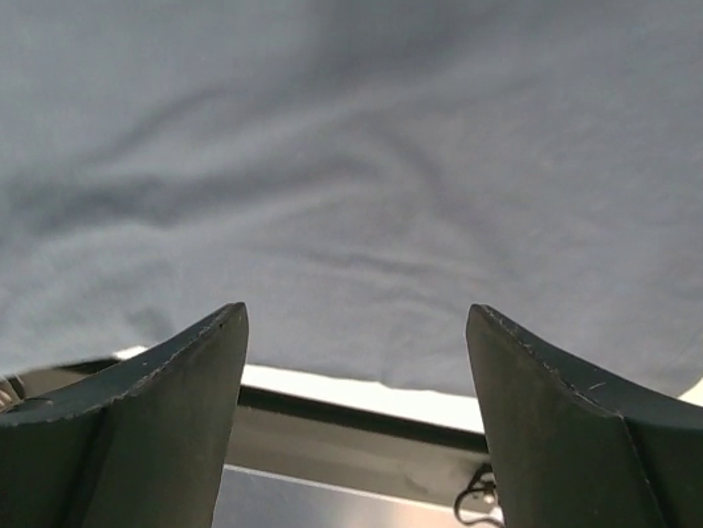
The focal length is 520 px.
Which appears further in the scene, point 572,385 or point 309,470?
point 309,470

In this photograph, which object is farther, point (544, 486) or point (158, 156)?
point (158, 156)

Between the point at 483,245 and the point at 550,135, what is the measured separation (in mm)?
68

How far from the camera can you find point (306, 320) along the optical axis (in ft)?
1.105

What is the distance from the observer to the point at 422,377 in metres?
0.363

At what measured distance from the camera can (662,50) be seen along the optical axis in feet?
0.640

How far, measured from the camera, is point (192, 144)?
9.96 inches

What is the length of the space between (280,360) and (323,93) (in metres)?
0.208

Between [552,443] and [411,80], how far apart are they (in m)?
0.168

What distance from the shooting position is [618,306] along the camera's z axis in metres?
0.289

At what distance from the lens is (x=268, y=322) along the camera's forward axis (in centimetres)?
34.3

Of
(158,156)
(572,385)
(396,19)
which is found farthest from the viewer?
(158,156)

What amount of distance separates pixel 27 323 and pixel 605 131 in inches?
15.15

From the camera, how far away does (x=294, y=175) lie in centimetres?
25.8

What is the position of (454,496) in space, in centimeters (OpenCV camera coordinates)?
(9.4, 21.2, 47.3)

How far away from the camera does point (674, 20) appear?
0.187 meters

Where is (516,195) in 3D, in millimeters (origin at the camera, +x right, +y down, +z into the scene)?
(80, -33, 249)

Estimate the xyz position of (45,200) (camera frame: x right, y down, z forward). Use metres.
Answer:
(-0.170, -0.035, 0.286)

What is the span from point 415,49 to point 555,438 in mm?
168

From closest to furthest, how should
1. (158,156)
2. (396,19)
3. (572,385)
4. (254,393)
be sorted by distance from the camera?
1. (572,385)
2. (396,19)
3. (158,156)
4. (254,393)

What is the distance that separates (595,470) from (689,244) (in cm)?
22.9

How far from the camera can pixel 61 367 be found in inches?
16.04
